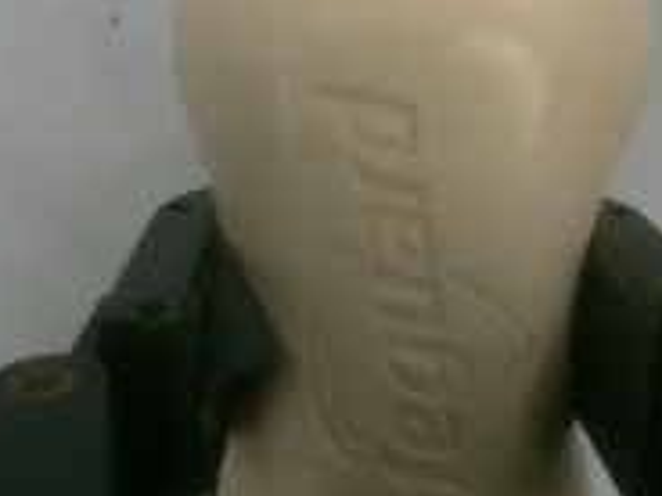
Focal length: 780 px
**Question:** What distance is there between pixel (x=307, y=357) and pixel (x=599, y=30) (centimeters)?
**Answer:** roughly 4.6 cm

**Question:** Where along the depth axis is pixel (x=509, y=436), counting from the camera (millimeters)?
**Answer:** Roughly 84 mm.

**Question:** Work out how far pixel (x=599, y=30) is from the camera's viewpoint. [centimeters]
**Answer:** It's roughly 8.1 cm from the lens.

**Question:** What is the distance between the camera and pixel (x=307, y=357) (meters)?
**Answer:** I'd estimate 0.083 m.

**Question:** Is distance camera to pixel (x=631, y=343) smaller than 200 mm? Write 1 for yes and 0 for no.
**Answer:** 1

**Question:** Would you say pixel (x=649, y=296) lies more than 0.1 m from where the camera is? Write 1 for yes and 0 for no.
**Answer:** 0

